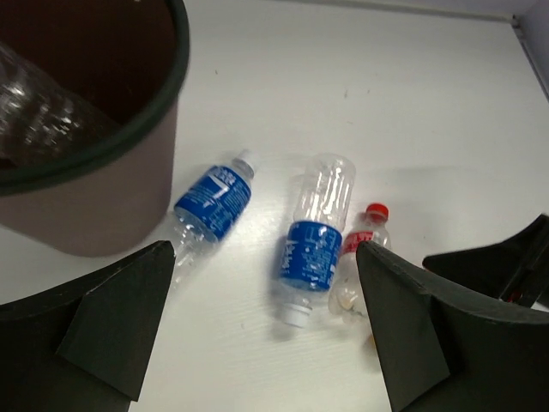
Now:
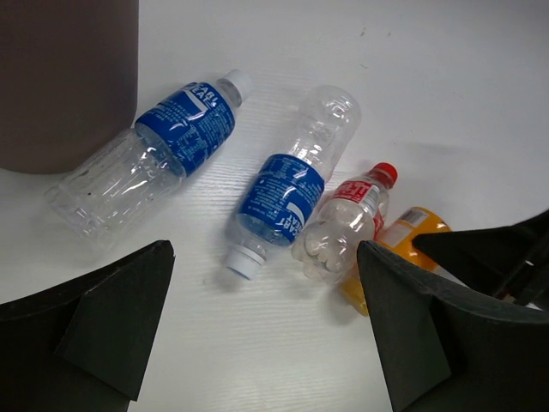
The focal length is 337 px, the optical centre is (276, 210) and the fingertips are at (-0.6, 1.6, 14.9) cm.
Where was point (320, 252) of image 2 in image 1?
[354, 305]
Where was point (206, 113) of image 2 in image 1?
[228, 190]
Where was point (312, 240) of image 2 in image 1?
[344, 296]
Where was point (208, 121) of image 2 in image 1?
[231, 197]
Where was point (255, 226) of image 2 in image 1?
[295, 283]
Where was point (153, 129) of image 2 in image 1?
[189, 210]
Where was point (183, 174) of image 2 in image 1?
[215, 241]
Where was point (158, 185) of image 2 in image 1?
[198, 254]
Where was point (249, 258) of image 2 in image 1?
[299, 312]
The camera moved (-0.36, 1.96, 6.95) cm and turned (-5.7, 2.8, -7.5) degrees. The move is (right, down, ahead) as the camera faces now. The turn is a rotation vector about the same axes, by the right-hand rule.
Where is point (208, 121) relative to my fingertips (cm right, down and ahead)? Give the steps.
Same point in image 1: (231, 197)
Lens distortion: small
Corrected for the turn = (231, 197) rotated by (5.7, -2.8, 7.5) degrees = (218, 156)
Parallax in y = 156 - 121 = 35 px
Pixels from centre = 156 - 210 = -54 px
Depth = (focal length * move down - pixels from centre * move ahead) / parallax = (337 * 1.96 - (-54) * 6.95) / 35 = (660.52 - (-375.3)) / 35 = 1035.82 / 35 = 29.6 cm
Right of the camera = (x - centre x) * depth / focal length = (208 - 276) * 29.6 / 337 = -6.0 cm
Down from the camera = (y - centre y) * depth / focal length = (121 - 210) * 29.6 / 337 = -7.8 cm
From the fingertips = (right, down, depth) - fingertips = (-6.0, -7.8, 29.6) - (-0.6, 1.6, 14.9) = (-5.4, -9.4, 14.7) cm
Between the fingers? no
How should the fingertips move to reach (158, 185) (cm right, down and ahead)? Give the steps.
Same point in image 1: (198, 254)
Lens distortion: small
Corrected for the turn = (198, 254) rotated by (5.7, -2.8, 7.5) degrees = (178, 209)
Parallax in y = 209 - 185 = 24 px
Pixels from centre = 209 - 210 = -1 px
Depth = (focal length * move down - pixels from centre * move ahead) / parallax = (337 * 1.96 - (-1) * 6.95) / 24 = (660.52 - (-6.95)) / 24 = 667.47 / 24 = 27.8 cm
Right of the camera ≈ -9.9 cm
Down from the camera ≈ -2.1 cm
From the fingertips = (right, down, depth) - fingertips = (-9.9, -2.1, 27.8) - (-0.6, 1.6, 14.9) = (-9.3, -3.7, 12.9) cm
Between the fingers? no
